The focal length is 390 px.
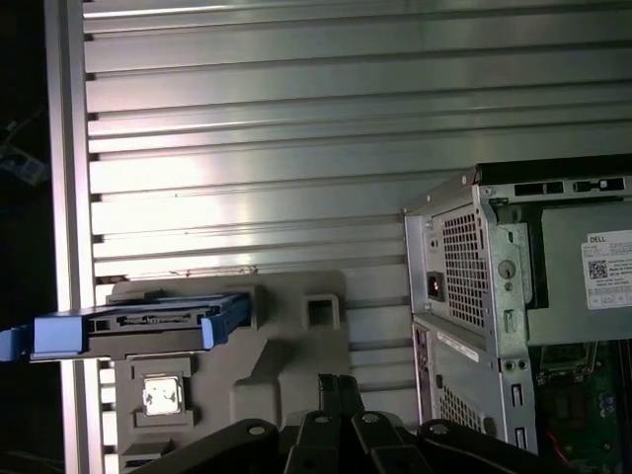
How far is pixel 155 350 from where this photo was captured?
214mm

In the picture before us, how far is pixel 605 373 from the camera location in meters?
0.35

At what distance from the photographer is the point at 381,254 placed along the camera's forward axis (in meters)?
0.38

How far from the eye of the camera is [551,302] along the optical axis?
0.708ft

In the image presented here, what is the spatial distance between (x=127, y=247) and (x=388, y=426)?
334 millimetres

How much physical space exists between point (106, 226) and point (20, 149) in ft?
3.65

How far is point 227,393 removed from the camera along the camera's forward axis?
359 mm

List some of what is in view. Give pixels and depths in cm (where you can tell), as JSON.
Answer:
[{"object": "white printed sticker", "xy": [607, 268], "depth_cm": 21.7}, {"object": "grey holder", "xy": [287, 346], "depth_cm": 36.4}, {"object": "computer case", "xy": [475, 287]}, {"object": "disk", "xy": [137, 325], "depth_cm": 21.5}]

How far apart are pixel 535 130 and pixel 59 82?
46.9cm

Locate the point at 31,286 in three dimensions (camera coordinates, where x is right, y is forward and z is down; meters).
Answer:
(-0.863, 1.169, 0.135)

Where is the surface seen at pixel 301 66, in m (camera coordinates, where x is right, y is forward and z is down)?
(-0.014, 0.382, -0.172)

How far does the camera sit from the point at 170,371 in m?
0.35

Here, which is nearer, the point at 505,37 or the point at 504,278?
the point at 504,278

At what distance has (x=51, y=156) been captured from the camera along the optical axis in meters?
0.37

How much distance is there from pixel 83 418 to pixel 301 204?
28.9 centimetres

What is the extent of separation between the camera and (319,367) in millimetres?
364

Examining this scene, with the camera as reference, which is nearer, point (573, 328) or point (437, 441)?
point (437, 441)

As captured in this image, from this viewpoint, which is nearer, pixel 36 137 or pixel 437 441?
pixel 437 441
